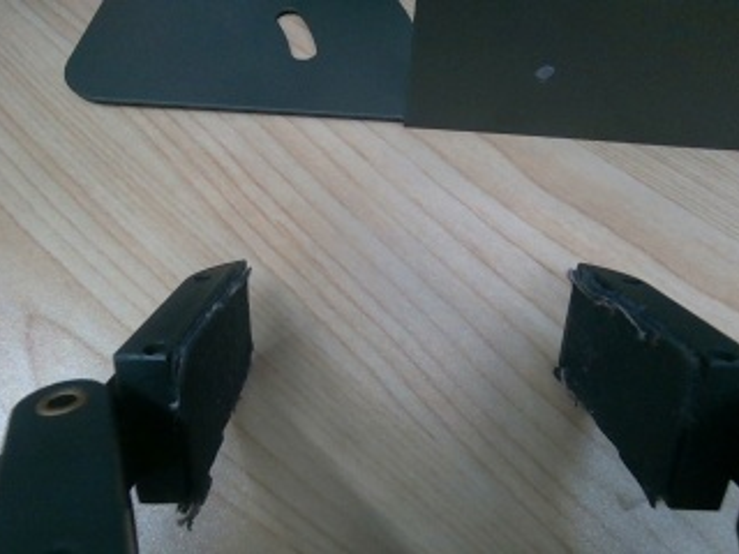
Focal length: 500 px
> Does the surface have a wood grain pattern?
Yes, it does.
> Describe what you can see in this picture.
Two dark gripper fingers with worn edges are open above a light wood-grain surface, with two flat dark pieces lying at the top, one of which has an oval hole.
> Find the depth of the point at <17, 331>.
10.8 centimetres
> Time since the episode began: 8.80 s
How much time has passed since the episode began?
8.80 seconds have passed since the episode began.
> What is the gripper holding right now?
The gripper isn't holding anything; the space between its fingers is empty.
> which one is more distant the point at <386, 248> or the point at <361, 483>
the point at <386, 248>
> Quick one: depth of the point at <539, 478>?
9.6 centimetres
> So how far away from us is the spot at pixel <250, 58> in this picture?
15.1 centimetres
